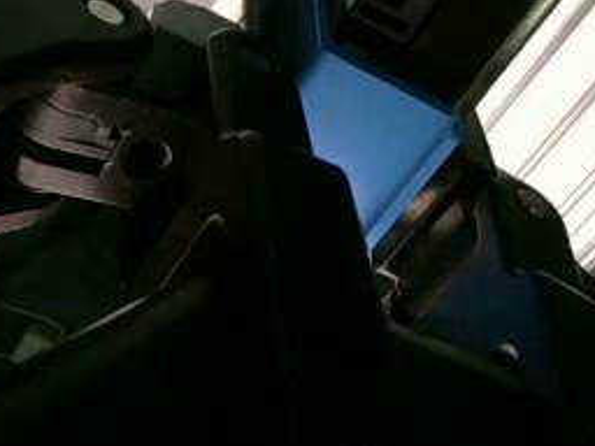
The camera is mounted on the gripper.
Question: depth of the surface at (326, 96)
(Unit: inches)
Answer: 5.3

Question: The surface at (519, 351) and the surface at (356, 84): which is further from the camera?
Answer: surface at (356, 84)

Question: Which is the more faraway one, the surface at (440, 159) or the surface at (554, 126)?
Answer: surface at (554, 126)

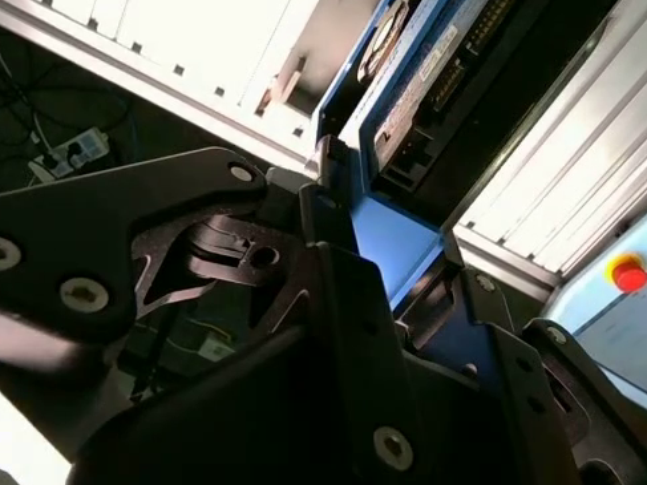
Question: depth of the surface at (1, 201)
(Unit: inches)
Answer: 3.0

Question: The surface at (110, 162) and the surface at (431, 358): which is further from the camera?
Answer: surface at (110, 162)

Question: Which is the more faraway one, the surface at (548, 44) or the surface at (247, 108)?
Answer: surface at (247, 108)

